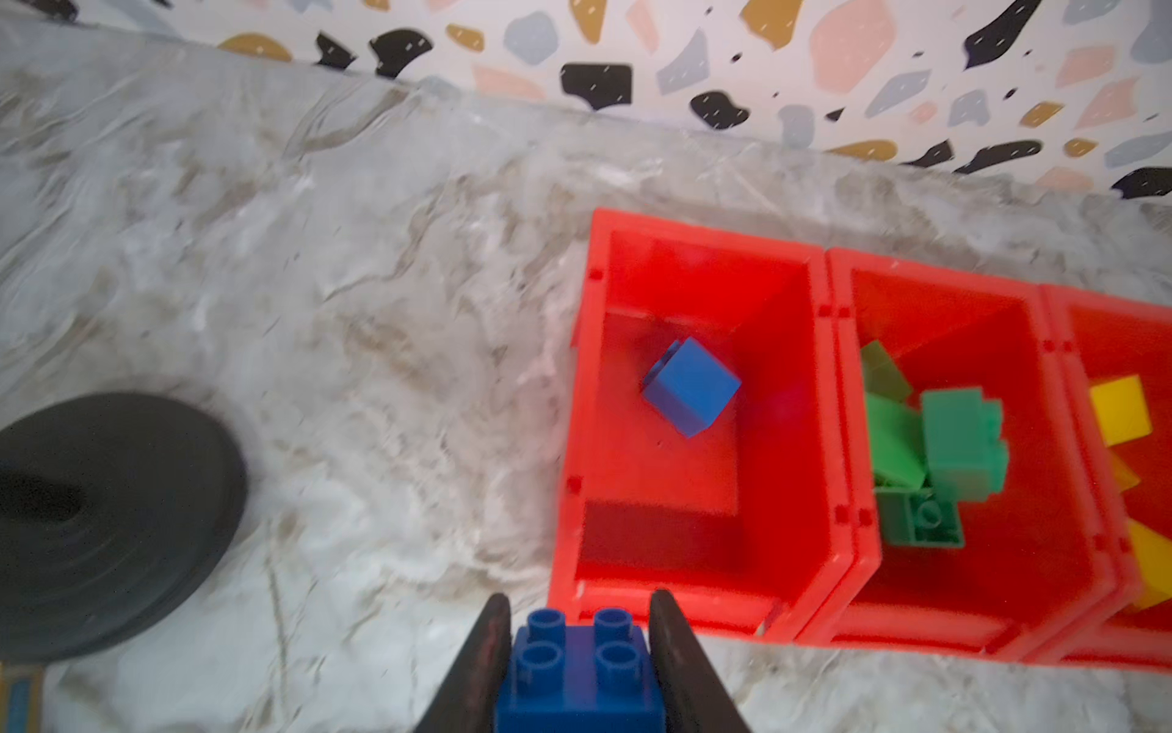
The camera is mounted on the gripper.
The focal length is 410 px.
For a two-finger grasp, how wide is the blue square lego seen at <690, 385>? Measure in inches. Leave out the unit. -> 1.6
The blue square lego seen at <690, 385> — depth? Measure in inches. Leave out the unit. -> 8.8
